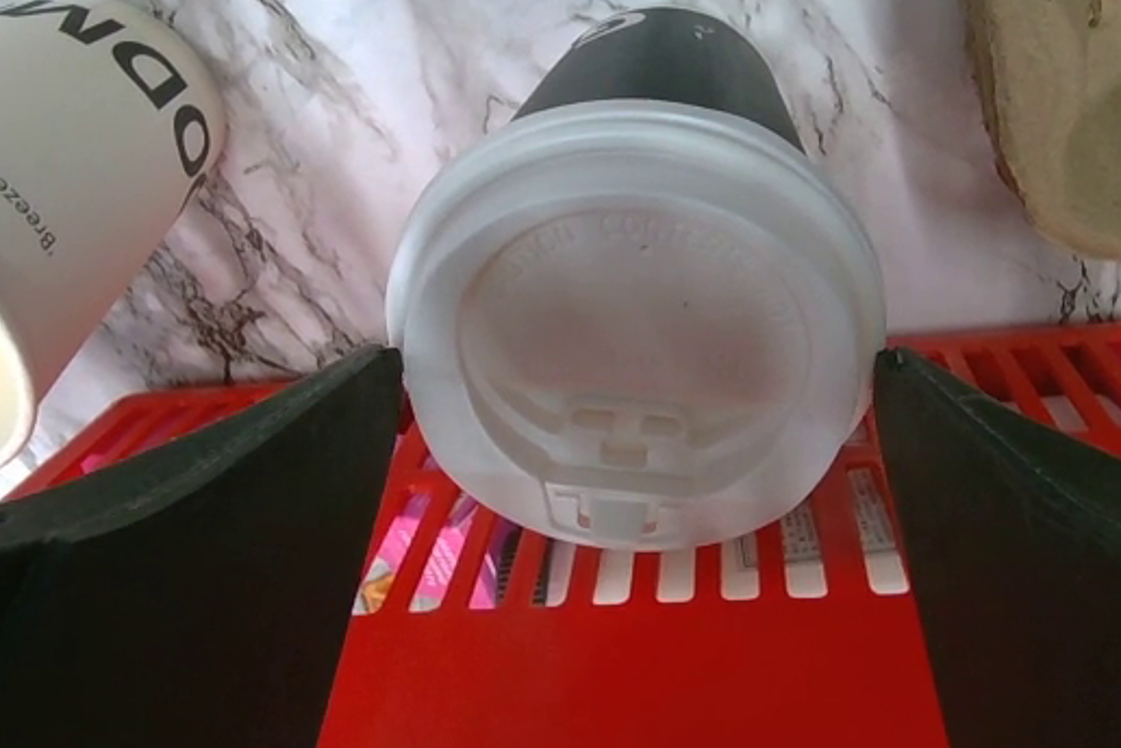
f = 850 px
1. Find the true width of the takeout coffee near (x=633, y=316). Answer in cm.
about 8.5 cm
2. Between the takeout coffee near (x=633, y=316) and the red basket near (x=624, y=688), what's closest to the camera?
the takeout coffee
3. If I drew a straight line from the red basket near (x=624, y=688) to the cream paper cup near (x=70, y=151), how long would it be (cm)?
about 16.6 cm
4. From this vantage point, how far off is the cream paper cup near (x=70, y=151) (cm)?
about 18.5 cm
